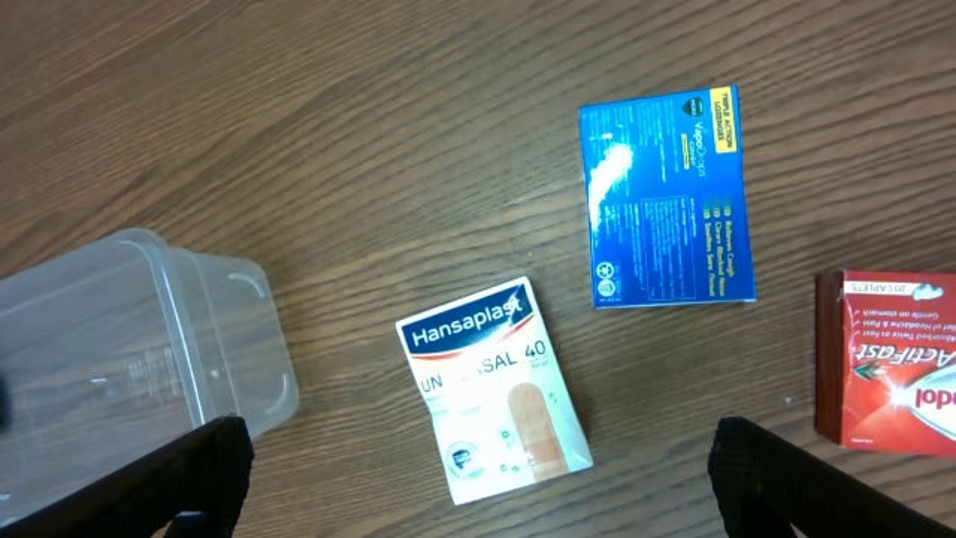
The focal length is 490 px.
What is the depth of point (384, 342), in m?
0.32
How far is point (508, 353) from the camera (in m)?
0.26
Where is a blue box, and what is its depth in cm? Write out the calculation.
Pixel: (672, 259)
Endpoints: (656, 97), (675, 304)
Apparent size = sqrt((675 - 656)^2 + (304 - 97)^2) = 208 px
Actual size: about 11.0 cm
Depth = focal length * actual size / apparent size = 490 * 11.0 / 208 = 25.9 cm
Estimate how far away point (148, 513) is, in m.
0.07
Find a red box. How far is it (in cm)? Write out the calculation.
Pixel: (885, 311)
Endpoints: (885, 450), (887, 272)
Apparent size = sqrt((887 - 885)^2 + (450 - 272)^2) = 178 px
Actual size: about 8.5 cm
Depth = focal length * actual size / apparent size = 490 * 8.5 / 178 = 23.4 cm
